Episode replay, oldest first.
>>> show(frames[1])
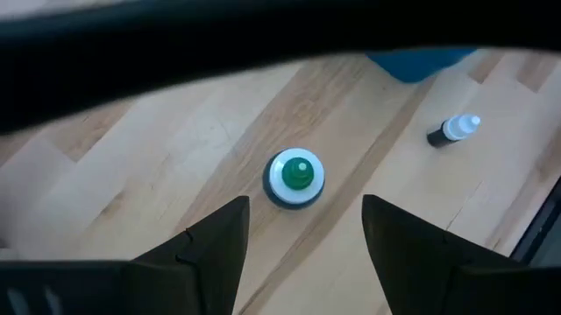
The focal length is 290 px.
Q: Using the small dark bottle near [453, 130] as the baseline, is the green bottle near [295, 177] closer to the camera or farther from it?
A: Closer.
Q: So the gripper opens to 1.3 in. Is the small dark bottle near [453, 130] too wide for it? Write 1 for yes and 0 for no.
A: 0
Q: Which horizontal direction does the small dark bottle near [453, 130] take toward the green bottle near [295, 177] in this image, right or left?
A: Left.
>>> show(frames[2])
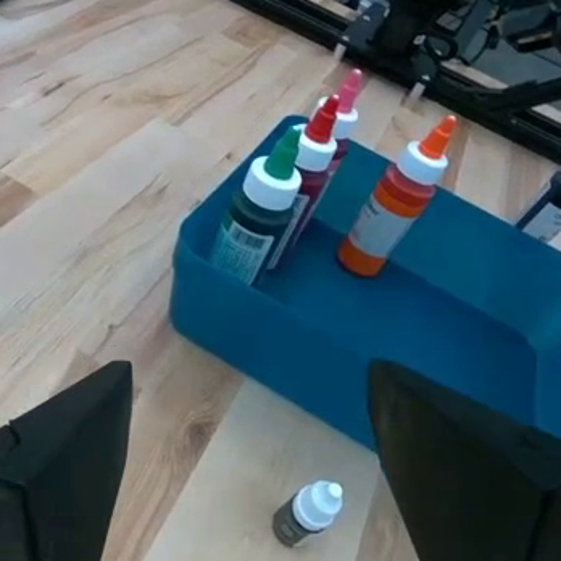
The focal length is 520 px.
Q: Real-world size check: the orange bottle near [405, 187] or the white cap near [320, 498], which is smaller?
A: The white cap.
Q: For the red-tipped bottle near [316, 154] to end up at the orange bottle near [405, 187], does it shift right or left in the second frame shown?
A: Right.
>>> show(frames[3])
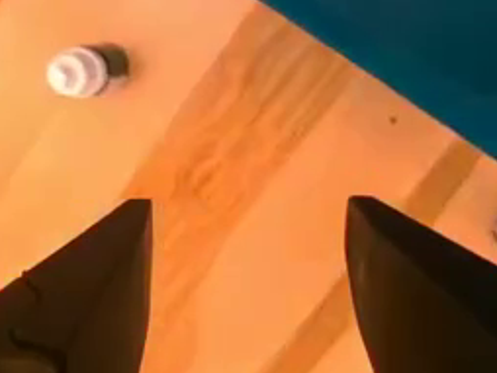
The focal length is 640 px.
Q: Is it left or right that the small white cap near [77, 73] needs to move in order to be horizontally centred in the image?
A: Right.
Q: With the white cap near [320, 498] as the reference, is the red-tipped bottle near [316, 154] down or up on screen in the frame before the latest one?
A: Up.
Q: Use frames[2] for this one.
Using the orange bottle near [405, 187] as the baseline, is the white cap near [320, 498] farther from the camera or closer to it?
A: Closer.
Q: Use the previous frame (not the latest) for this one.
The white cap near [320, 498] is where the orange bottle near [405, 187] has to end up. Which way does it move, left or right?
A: Left.
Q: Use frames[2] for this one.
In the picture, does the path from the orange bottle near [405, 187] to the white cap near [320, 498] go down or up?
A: Down.
